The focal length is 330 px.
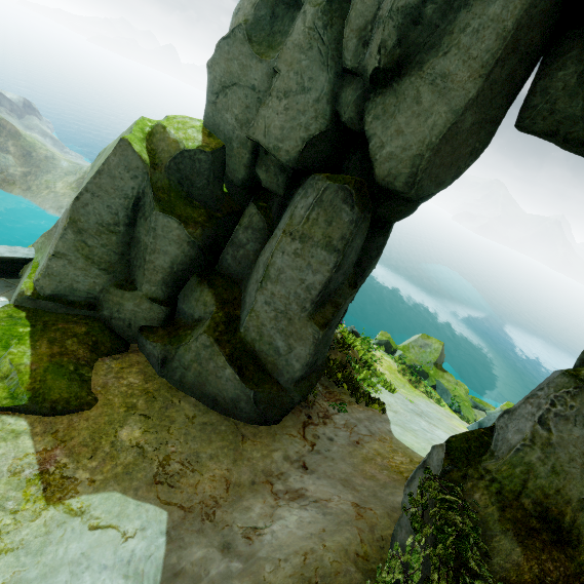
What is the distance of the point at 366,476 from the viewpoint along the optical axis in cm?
790

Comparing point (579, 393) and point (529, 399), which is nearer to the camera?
point (579, 393)

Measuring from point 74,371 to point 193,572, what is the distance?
5.25m

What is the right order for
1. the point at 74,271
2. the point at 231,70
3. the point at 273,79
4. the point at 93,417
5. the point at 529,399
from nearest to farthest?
the point at 529,399 → the point at 93,417 → the point at 273,79 → the point at 231,70 → the point at 74,271

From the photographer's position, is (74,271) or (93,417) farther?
(74,271)

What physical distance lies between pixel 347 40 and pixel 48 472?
10.7 metres

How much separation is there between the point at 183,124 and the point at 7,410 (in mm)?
8629

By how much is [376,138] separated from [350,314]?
4844 centimetres

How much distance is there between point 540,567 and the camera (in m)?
3.67

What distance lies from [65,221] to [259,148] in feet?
19.1

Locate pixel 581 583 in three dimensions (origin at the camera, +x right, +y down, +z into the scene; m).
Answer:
(3.05, 3.06, 3.58)

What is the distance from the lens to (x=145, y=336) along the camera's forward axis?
973 centimetres

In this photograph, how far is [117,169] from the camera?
878cm

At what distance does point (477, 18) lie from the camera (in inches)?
219

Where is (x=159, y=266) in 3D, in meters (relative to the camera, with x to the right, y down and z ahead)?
(-3.88, -0.76, 9.60)

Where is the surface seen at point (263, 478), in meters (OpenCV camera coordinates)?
(-0.68, 4.37, 7.88)

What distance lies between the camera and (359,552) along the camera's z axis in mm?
5514

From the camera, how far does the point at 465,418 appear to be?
20.5 meters

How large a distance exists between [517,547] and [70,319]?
10.8 m

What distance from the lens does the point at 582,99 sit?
5373 mm

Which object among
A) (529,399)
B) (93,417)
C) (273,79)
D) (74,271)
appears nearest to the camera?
(529,399)

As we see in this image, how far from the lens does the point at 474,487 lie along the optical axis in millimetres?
4414
